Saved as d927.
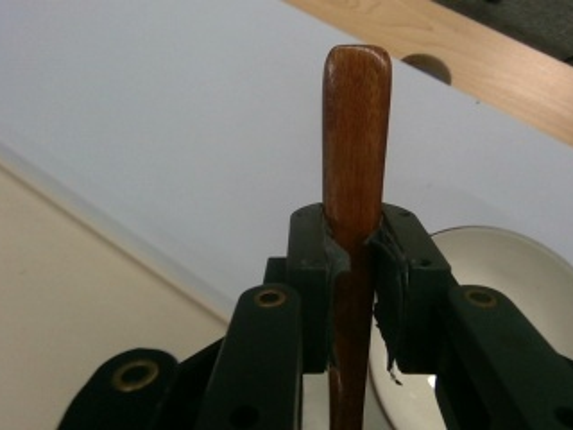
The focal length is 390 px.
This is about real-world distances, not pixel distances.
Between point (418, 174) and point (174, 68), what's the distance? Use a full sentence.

The real-world distance between point (418, 174) and point (174, 68) is approximately 21.2 centimetres.

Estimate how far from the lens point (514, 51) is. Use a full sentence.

Measured from the camera, point (514, 51) is 33.8 centimetres away.

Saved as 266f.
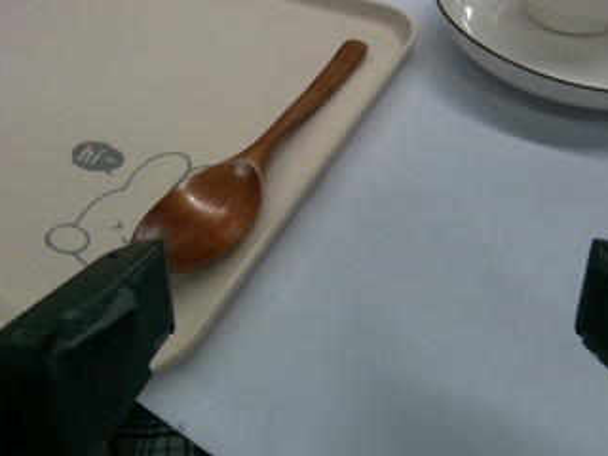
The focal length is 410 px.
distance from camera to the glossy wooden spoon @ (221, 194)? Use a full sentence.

The estimated depth of the glossy wooden spoon @ (221, 194) from the camera is 18.1 centimetres.

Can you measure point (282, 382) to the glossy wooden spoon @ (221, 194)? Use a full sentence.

Between point (282, 382) and the glossy wooden spoon @ (221, 194), the distance is 8.1 centimetres.

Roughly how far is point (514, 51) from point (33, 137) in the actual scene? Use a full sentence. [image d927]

The 3D distance between point (514, 51) and point (33, 137) comes to 40.9 centimetres.

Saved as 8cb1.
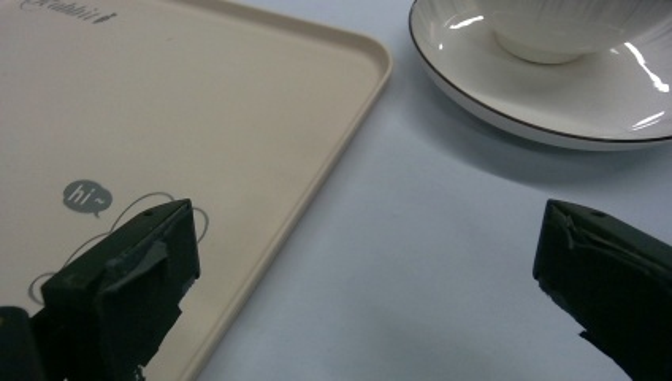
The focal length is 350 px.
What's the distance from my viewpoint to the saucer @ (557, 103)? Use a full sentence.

The camera sees the saucer @ (557, 103) at a depth of 20.6 centimetres.

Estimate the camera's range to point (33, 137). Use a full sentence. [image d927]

The camera's distance to point (33, 137) comes out to 30.6 centimetres.

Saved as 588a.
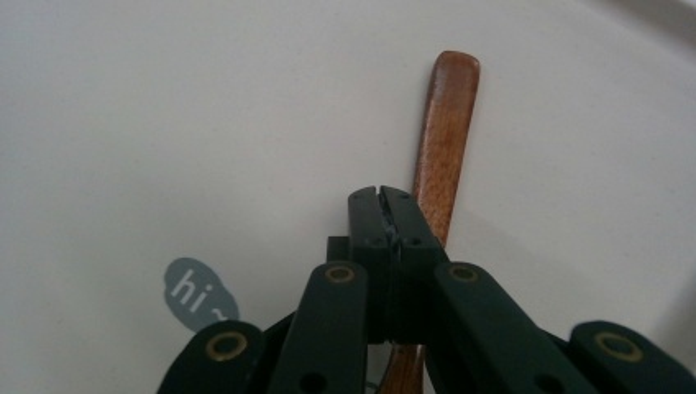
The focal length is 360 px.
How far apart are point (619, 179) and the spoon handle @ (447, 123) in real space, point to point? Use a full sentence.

The straight-line distance between point (619, 179) and the spoon handle @ (447, 123) is 5.8 centimetres.

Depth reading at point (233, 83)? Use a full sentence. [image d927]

The range from the camera to point (233, 83) is 31.6 centimetres.

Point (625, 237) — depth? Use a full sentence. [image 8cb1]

The estimated depth of point (625, 237) from the camera is 6.7 centimetres.

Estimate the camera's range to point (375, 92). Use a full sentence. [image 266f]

The camera's distance to point (375, 92) comes out to 22.5 centimetres.

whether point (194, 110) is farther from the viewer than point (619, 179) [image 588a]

Yep.

